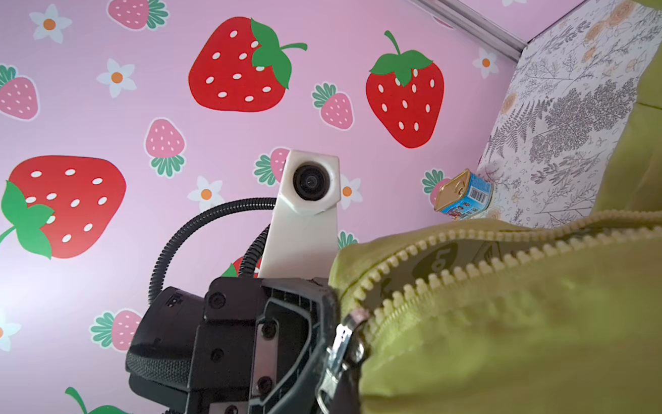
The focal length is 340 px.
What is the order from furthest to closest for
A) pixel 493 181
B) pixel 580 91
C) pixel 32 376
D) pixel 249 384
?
pixel 32 376 > pixel 493 181 > pixel 580 91 > pixel 249 384

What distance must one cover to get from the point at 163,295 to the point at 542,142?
0.494 meters

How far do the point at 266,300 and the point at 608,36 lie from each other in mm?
536

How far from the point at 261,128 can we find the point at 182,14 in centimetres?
23.9

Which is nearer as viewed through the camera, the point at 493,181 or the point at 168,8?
the point at 493,181

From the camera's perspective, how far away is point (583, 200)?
0.347 metres

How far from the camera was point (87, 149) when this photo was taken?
0.632 meters

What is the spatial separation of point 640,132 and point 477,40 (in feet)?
1.712

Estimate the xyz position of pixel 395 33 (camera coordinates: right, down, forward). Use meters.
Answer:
(0.136, -0.337, 0.686)

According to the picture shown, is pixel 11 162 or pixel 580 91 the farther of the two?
pixel 11 162

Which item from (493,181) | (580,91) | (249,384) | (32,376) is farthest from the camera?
(32,376)

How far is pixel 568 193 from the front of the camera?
375 millimetres

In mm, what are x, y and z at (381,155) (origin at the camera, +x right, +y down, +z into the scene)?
(106, -98, 680)

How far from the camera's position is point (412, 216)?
68.4 centimetres

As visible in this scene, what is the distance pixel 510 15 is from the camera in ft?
2.078

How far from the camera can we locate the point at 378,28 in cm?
68.3

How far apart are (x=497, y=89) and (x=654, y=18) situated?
356mm

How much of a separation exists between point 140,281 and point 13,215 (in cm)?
22.6

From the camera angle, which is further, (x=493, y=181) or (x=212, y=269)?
(x=212, y=269)

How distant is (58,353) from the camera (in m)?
0.624

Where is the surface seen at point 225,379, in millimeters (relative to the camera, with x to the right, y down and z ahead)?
(-45, 70, 155)

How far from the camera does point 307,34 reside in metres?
0.669

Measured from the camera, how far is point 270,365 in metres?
0.146
